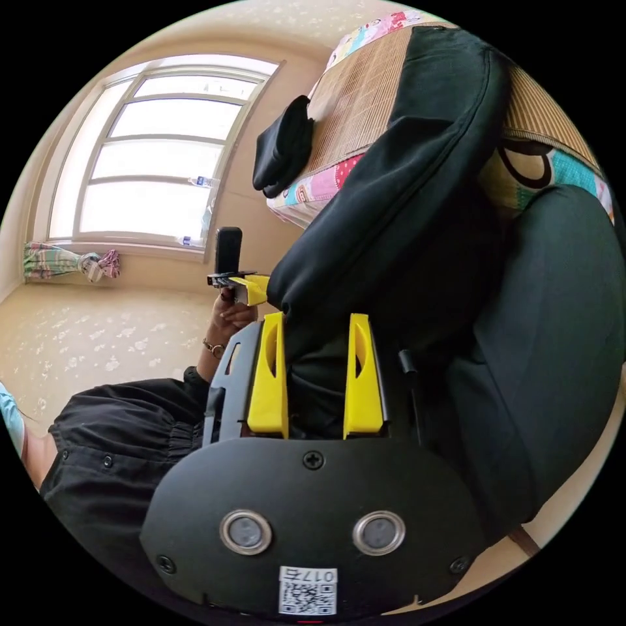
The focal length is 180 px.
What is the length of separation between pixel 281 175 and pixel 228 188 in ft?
2.678

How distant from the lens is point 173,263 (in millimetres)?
1055

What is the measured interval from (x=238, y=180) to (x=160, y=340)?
111.6 centimetres

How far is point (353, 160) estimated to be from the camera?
26.2cm

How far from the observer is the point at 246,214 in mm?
1127

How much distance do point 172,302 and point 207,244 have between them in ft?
1.557

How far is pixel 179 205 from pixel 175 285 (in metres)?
0.621

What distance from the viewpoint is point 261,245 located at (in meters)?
1.281

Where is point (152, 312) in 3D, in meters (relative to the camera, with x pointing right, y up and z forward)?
(-0.954, 0.047, 0.838)

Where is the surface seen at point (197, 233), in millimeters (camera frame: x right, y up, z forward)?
(-882, 658, 1133)

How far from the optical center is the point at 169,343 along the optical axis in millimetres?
699

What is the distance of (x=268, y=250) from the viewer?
4.331ft

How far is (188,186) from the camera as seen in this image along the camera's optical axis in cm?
94.4

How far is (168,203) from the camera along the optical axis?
94.5 centimetres

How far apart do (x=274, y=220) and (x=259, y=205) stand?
15.1 centimetres

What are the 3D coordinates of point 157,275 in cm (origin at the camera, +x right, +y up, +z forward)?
(-113.9, 32.4, 102.3)

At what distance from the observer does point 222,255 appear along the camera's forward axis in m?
0.265

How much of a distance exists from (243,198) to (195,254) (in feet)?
1.724
